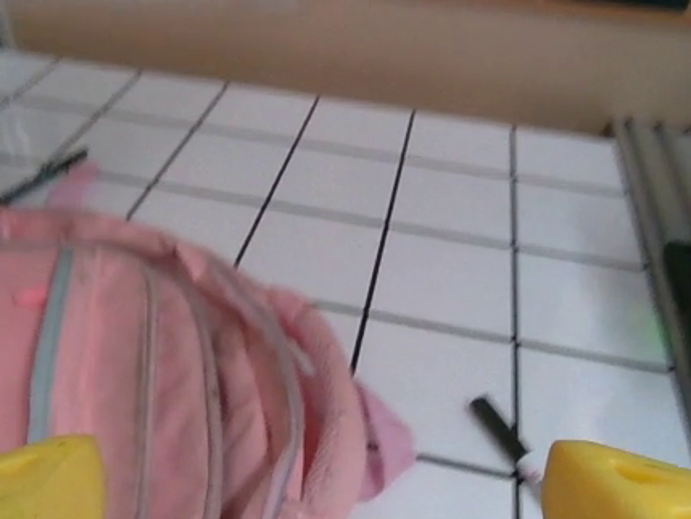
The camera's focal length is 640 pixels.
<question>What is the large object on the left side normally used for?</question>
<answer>It is normally used for carrying belongings, usually on someone's back.</answer>
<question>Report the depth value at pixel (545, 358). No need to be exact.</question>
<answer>42 centimetres</answer>
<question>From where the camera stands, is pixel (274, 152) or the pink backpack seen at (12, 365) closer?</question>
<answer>the pink backpack seen at (12, 365)</answer>
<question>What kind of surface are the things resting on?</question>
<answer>They are resting on a white tiled surface with dark grout lines.</answer>
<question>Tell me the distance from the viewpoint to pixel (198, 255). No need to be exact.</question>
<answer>38 centimetres</answer>
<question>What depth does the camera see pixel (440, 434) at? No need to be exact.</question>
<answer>37 centimetres</answer>
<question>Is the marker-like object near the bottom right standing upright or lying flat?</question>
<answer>It is lying flat.</answer>
